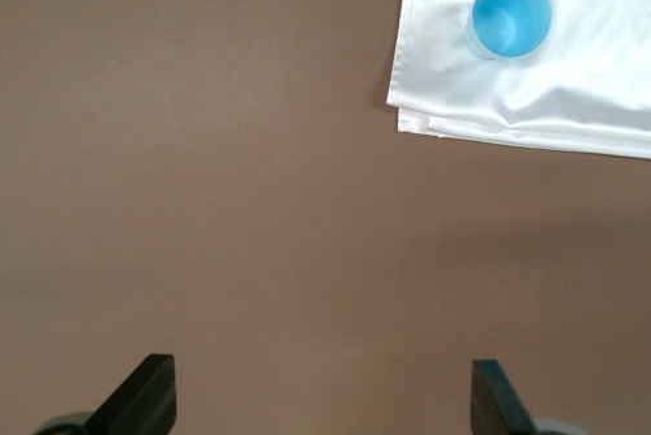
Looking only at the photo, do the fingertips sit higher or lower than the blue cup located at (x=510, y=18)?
lower

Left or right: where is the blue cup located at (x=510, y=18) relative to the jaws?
right

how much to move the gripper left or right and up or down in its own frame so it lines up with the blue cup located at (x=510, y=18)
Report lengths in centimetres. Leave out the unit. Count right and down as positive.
(15.5, -19.6)

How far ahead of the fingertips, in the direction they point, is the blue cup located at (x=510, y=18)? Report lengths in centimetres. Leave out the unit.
32.9

